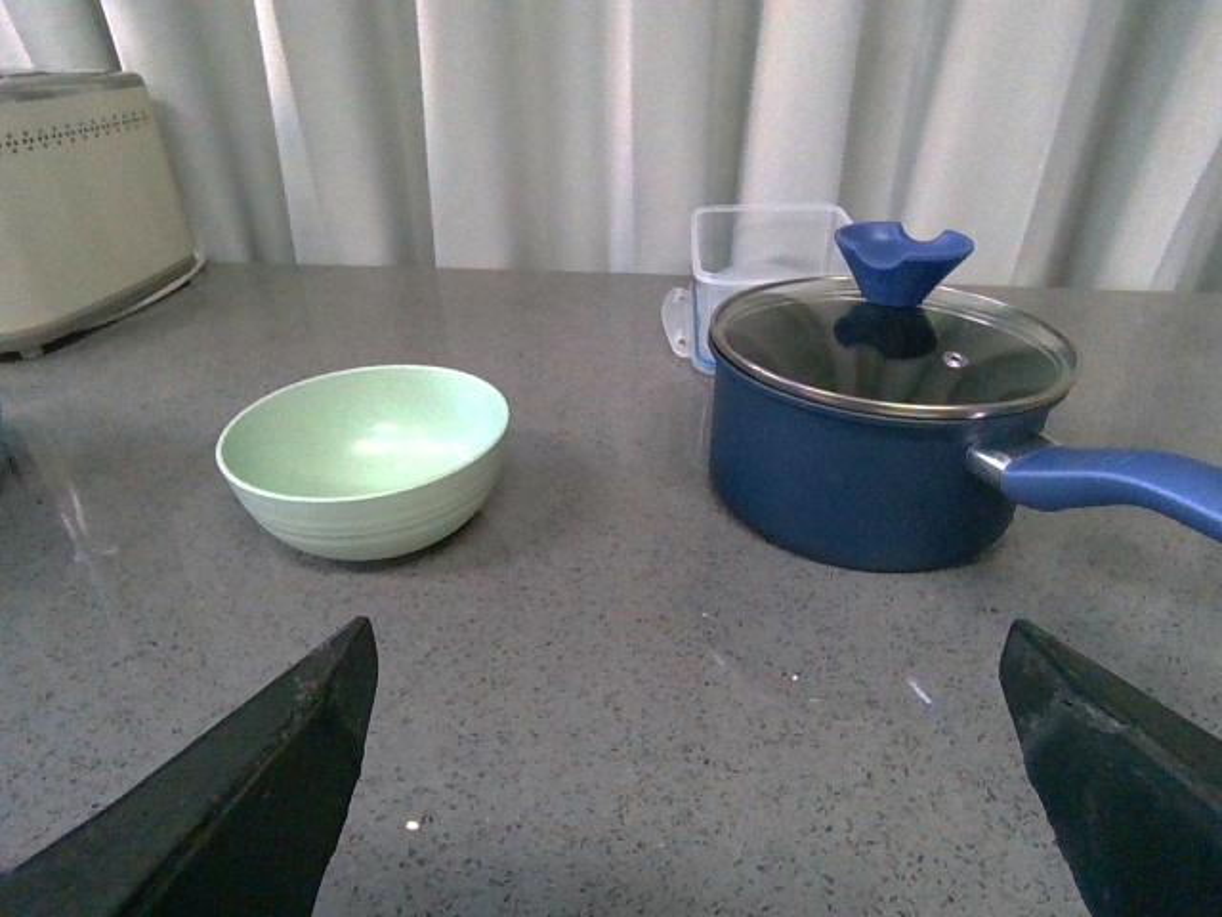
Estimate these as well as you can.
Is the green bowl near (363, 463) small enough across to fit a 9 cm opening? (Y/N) N
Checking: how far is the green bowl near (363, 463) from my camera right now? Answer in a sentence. The depth at the green bowl near (363, 463) is 41.9 cm.
